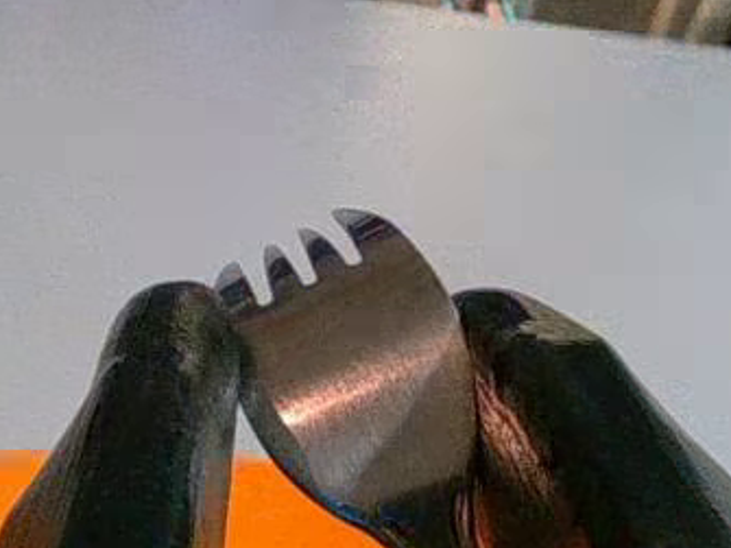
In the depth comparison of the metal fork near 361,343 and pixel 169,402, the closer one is pixel 169,402.
